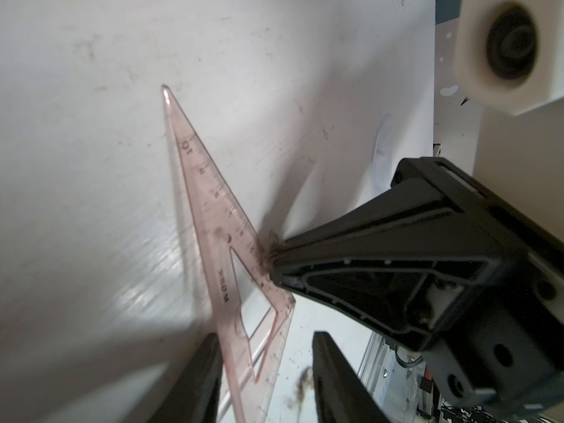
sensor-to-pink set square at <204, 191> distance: 0.085m
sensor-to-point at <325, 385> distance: 0.079m
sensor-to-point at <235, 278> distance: 0.103m
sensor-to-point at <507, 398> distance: 0.089m
